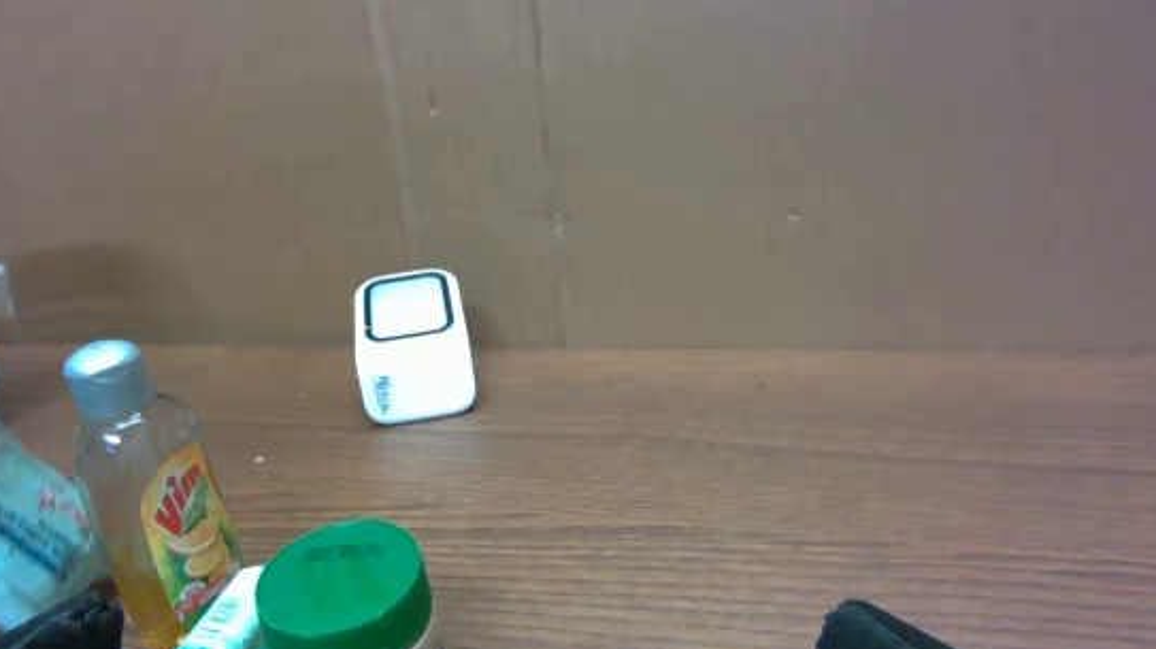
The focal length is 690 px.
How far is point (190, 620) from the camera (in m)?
0.330
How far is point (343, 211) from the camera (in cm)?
66.9
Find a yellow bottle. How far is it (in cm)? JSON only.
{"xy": [160, 513], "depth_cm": 30.9}
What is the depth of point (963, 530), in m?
0.367
